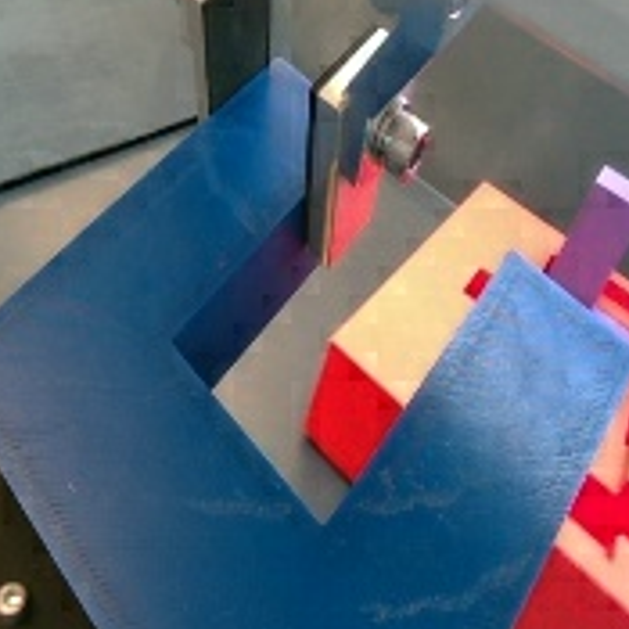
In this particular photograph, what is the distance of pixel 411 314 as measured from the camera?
30.6 cm

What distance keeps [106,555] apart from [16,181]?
0.284 m

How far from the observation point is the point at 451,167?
21.10 inches

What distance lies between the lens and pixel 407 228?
481mm

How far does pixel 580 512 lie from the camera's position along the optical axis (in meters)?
0.303

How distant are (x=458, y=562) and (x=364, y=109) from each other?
9.6 centimetres

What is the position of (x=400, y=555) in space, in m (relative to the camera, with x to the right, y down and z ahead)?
(0.020, 0.044, 0.139)

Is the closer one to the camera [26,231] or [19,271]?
[19,271]

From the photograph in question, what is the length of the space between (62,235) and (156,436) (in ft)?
0.767

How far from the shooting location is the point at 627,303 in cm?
40.6

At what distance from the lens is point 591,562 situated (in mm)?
240

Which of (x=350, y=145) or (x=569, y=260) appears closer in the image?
(x=350, y=145)

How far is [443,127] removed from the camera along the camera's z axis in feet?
1.751

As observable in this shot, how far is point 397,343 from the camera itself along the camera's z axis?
0.288 metres

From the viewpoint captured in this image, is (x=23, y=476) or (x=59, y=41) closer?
(x=23, y=476)

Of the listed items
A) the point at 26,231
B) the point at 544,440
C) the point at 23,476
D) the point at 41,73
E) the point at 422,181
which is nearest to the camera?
the point at 23,476

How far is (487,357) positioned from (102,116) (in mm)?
334

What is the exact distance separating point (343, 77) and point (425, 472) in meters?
0.086

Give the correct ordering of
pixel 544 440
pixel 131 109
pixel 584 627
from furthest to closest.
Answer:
pixel 131 109, pixel 584 627, pixel 544 440

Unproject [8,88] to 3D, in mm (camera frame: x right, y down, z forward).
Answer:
(-203, -113, 349)

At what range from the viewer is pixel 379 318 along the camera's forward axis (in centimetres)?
29.6

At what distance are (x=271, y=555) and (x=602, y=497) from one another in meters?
0.220

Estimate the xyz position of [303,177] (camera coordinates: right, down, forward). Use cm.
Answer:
(-0.4, -3.5, 18.9)
